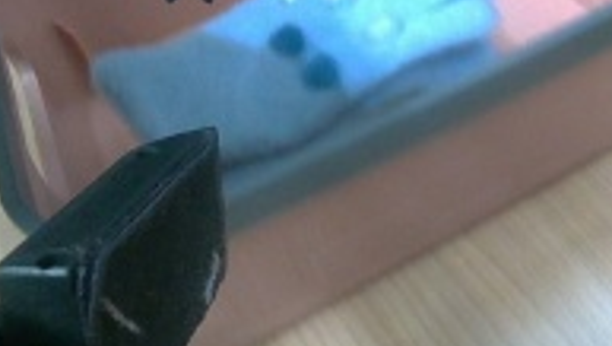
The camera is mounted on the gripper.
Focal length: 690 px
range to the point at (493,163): 0.228 m
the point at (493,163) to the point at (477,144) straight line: 0.017 m
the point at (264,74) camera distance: 0.237 m
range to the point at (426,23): 0.242 m
